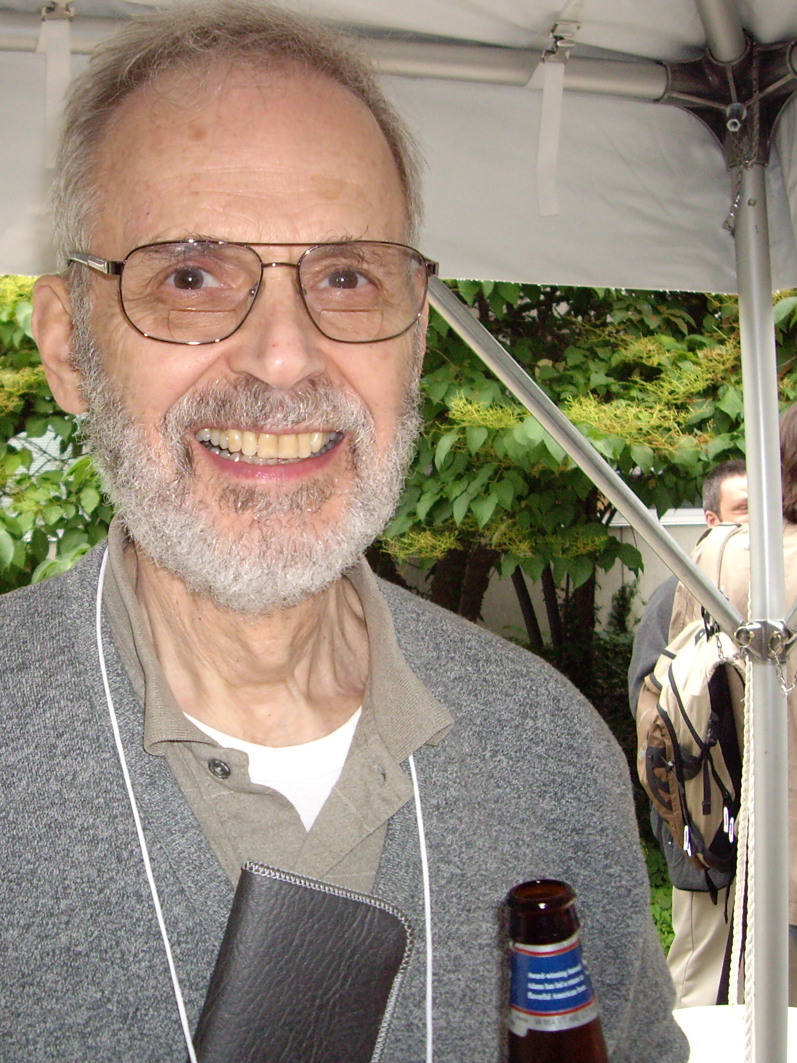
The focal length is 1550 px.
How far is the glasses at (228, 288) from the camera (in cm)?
69.3
